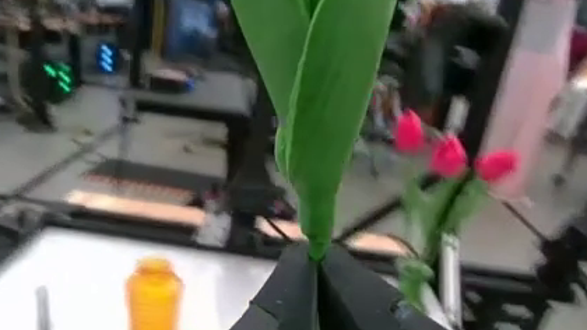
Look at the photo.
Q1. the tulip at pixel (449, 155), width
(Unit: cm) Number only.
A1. 3.8

